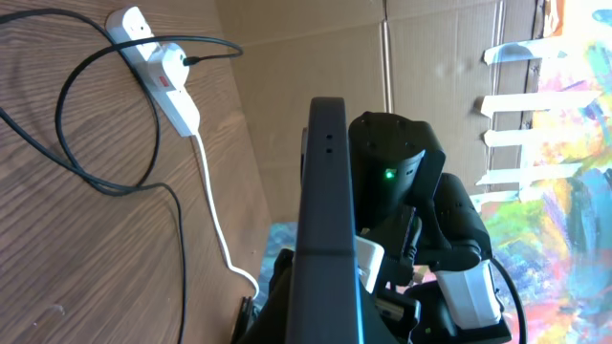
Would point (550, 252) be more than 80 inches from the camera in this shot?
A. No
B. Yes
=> A. No
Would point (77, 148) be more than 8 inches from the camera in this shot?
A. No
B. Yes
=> B. Yes
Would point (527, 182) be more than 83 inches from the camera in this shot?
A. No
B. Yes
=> A. No
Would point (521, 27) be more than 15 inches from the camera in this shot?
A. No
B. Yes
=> B. Yes
